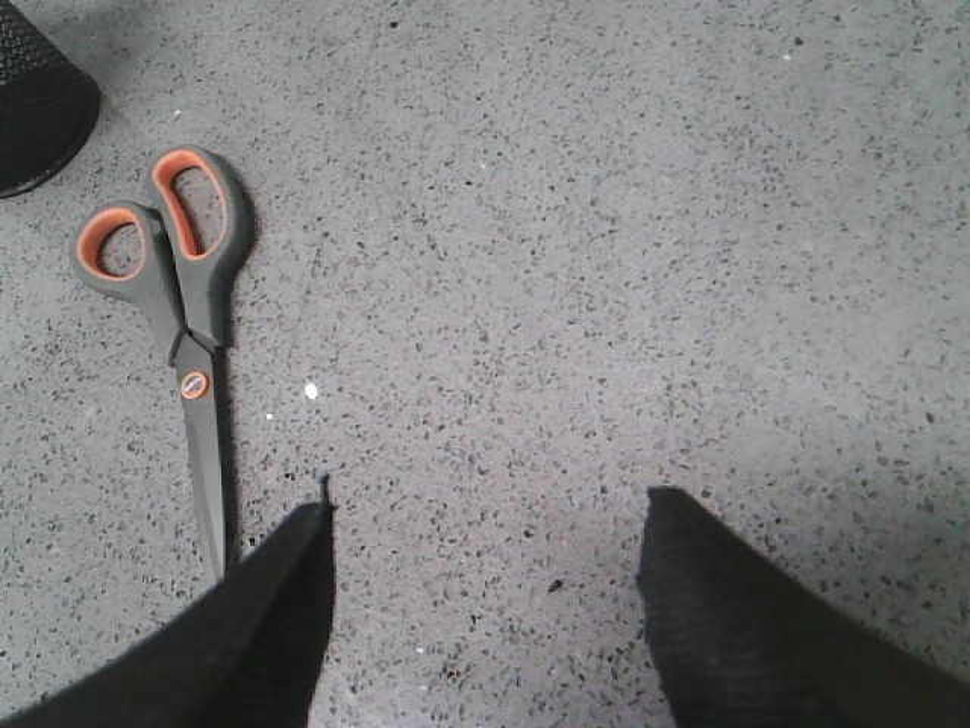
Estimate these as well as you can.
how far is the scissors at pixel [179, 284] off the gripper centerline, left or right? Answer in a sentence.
Compared with the fingertips, the scissors at pixel [179, 284] sits off to the side by 0.124 m to the left.
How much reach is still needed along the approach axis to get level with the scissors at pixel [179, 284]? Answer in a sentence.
Depth-wise, along the approach, the scissors at pixel [179, 284] lies in front of the fingers by 0.197 m.
